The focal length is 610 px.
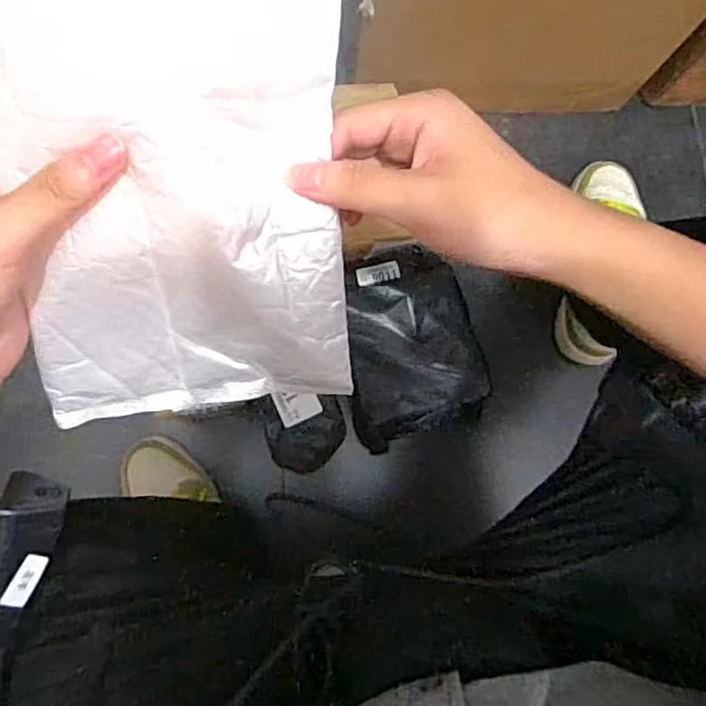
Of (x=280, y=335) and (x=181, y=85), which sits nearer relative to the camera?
(x=181, y=85)

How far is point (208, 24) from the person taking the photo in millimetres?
210

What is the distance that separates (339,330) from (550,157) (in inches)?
31.55

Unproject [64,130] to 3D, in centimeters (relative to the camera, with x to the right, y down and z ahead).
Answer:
(-11.3, -8.6, 21.3)

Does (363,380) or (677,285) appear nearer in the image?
(677,285)

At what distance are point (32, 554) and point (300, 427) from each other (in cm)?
35.1

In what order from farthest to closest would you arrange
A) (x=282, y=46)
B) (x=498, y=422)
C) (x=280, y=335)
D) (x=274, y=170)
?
1. (x=498, y=422)
2. (x=280, y=335)
3. (x=274, y=170)
4. (x=282, y=46)

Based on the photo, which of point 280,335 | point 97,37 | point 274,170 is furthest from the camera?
point 280,335

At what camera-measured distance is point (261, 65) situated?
0.228m

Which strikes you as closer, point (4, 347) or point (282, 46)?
point (282, 46)

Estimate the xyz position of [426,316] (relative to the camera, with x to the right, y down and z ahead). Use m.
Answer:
(0.088, -0.056, 0.801)

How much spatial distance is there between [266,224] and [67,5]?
0.118m

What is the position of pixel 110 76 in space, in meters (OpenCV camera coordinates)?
(-0.092, -0.104, 0.206)

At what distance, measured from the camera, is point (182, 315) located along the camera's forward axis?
0.297 m

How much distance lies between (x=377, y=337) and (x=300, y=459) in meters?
0.225

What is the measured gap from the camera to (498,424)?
80.0 centimetres

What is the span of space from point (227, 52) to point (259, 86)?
0.064ft

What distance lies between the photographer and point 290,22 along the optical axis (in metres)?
0.224

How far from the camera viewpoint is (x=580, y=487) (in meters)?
0.437

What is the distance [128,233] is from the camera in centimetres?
24.8

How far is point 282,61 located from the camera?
0.761ft

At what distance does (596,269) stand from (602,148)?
2.737 ft

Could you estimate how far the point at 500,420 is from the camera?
2.622ft
